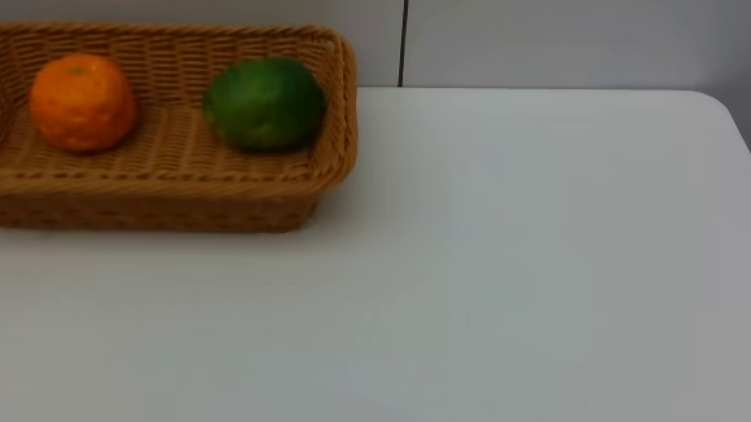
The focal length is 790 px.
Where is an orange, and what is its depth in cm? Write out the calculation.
Pixel: (83, 105)
Endpoints: (34, 120), (129, 88)
Apparent size = √((129 − 34)² + (120 − 88)²) = 100 px
Real size ≈ 7.1 cm
Distance = focal length × real size / apparent size = 790 × 7.1 / 100 = 56.1 cm
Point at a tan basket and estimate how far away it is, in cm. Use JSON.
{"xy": [168, 179], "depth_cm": 48.7}
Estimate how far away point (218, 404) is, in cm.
44.9
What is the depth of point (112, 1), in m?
0.622
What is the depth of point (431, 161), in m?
0.601
